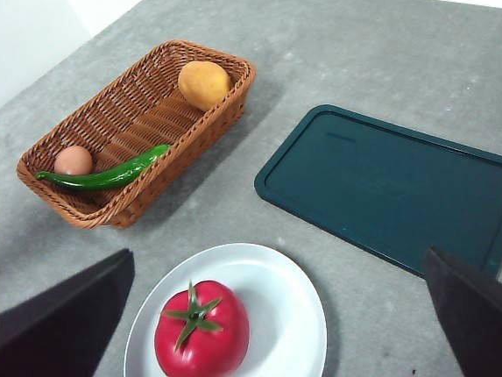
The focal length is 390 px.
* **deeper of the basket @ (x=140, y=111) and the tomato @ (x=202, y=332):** The basket
